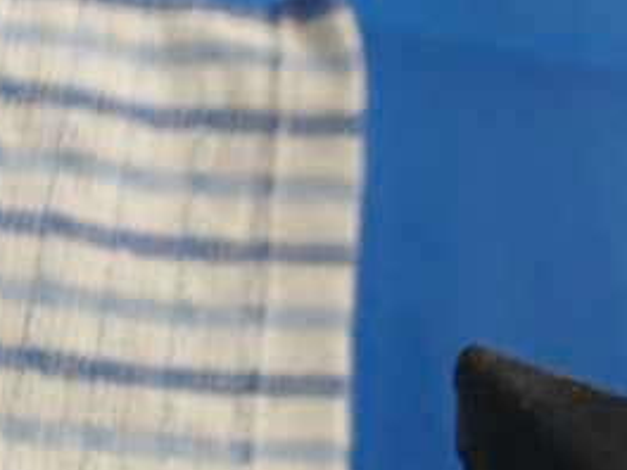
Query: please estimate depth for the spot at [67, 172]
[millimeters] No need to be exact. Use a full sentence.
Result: The distance from the camera to the spot at [67, 172] is 285 millimetres.
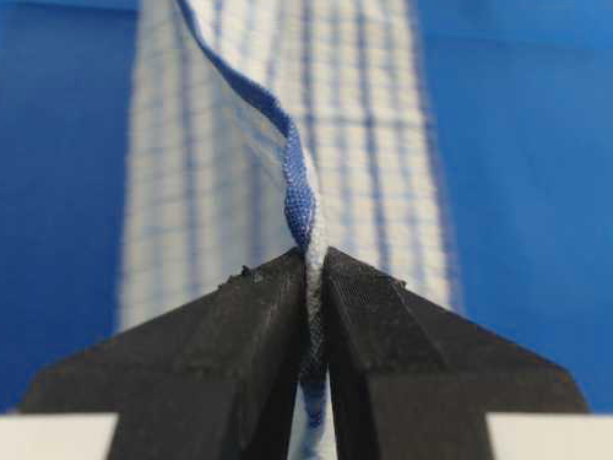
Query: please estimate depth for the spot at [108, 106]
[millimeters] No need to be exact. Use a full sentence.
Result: The distance from the camera to the spot at [108, 106] is 341 millimetres.
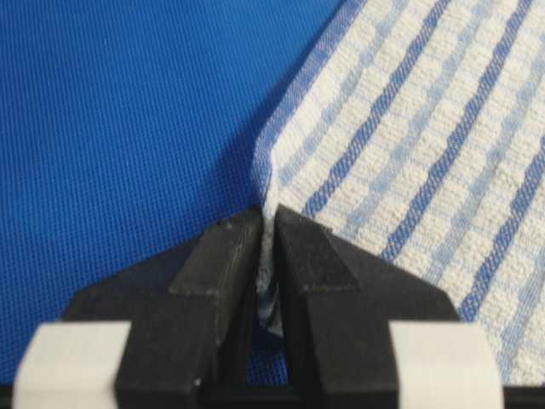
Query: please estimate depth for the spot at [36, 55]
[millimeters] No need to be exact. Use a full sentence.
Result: The distance from the camera to the spot at [36, 55] is 191 millimetres.
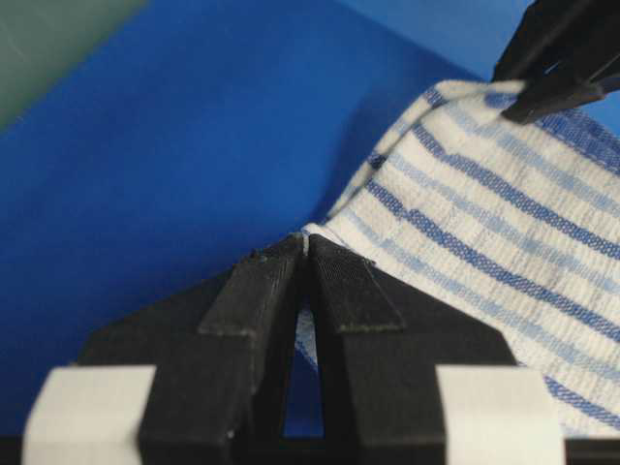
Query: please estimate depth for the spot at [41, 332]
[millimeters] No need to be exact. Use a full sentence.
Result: The distance from the camera to the spot at [41, 332] is 185 millimetres.
